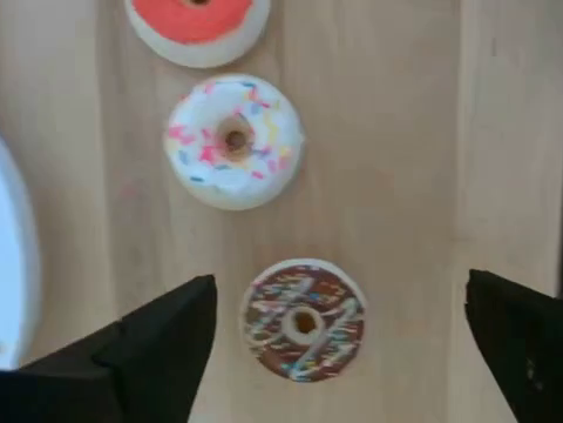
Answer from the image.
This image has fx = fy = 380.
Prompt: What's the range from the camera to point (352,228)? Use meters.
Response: ~0.155 m

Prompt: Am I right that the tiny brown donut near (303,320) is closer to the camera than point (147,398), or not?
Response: No

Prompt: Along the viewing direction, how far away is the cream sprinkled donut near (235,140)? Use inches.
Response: ~5.6 in

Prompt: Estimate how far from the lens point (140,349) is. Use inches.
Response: ~2.6 in

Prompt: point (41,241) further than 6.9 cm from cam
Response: Yes

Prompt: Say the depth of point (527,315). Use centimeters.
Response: ~7.5 cm

